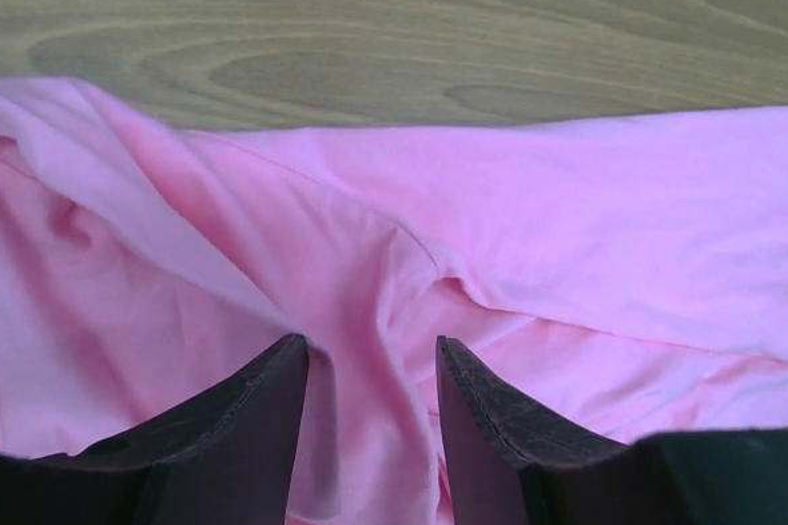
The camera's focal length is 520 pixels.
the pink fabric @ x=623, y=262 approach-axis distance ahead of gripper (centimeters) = 8
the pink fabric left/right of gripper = right
